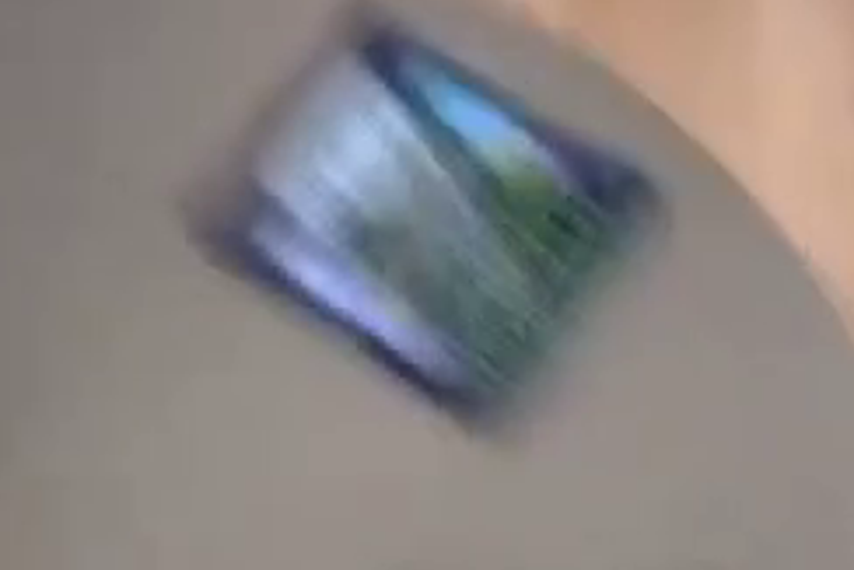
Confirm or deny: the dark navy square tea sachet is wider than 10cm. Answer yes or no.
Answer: no
